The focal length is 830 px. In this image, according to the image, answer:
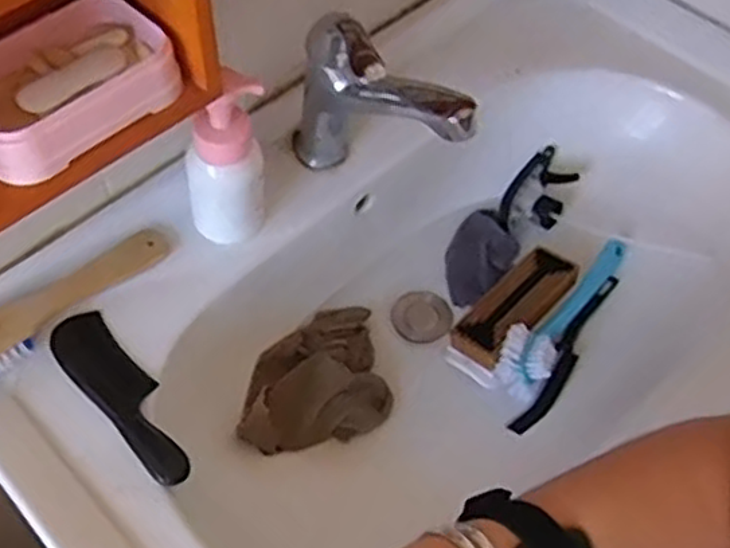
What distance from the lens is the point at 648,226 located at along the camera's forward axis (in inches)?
33.41

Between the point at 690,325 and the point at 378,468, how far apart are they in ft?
1.150

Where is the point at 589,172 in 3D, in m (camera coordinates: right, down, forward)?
(0.230, -0.104, 0.887)

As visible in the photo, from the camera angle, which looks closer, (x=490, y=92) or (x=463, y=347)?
(x=463, y=347)

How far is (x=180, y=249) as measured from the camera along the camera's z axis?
0.722 metres

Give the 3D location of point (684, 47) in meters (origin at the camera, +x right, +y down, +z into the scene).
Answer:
(0.332, -0.235, 0.909)

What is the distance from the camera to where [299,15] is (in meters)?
0.749

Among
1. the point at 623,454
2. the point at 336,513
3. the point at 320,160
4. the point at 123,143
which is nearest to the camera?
the point at 623,454

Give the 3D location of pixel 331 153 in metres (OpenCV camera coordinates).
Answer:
(-0.032, -0.111, 0.779)

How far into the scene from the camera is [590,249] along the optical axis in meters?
0.874

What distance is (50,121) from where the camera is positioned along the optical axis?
0.482 metres

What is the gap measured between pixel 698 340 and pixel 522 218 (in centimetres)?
20.9

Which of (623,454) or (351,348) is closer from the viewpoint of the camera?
(623,454)

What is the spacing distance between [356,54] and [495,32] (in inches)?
16.52

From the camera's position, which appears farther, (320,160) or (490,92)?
(490,92)

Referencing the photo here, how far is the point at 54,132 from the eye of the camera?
48.5 cm

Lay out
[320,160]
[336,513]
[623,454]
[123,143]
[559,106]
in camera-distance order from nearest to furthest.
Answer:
[623,454]
[123,143]
[336,513]
[320,160]
[559,106]

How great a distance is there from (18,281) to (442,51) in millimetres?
534

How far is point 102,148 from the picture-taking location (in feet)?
1.689

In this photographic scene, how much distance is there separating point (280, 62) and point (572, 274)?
0.344m

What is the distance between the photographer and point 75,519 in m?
0.577

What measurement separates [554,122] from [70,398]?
1.855ft

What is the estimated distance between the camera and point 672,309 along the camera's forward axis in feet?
2.763
